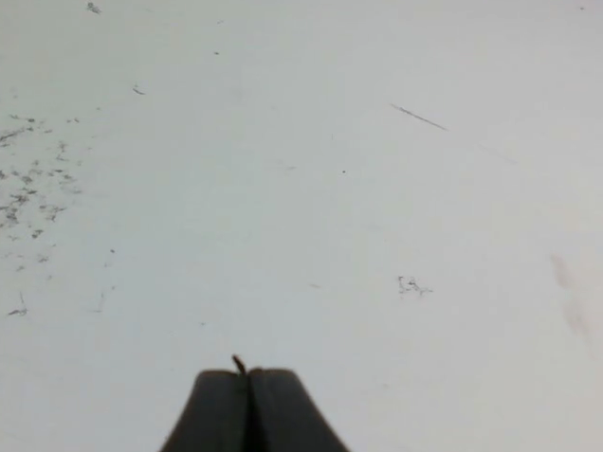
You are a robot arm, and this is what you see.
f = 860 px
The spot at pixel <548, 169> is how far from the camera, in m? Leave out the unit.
0.453
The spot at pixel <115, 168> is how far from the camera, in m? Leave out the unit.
0.425
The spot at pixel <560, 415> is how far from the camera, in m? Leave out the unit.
0.320
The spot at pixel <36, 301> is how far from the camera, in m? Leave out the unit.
0.342
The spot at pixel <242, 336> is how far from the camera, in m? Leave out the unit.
0.336
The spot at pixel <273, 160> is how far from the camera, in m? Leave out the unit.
0.441
